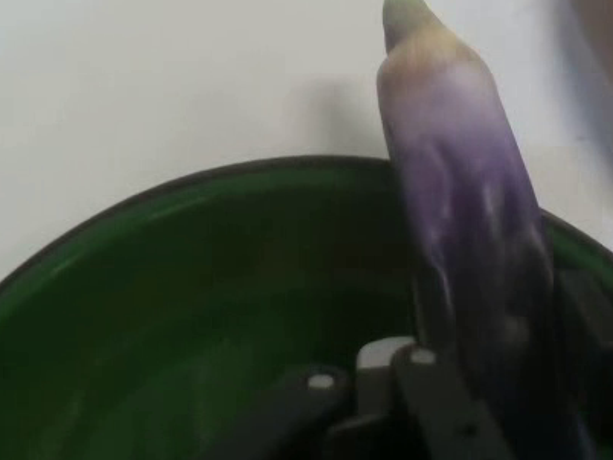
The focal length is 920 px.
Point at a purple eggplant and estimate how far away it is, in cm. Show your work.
Location: (484, 285)
Edges: (414, 241), (540, 219)
Size in pixels = sqrt((540 - 414)**2 + (241 - 219)**2) = 128 px
Physical size ~ 2.6 cm
Distance = focal length * physical size / size in pixels = 920 * 2.6 / 128 = 18.7 cm
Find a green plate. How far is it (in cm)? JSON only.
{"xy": [109, 360], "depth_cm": 24.4}
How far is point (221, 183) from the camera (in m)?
0.244
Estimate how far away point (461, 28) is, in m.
0.282
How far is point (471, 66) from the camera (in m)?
0.194
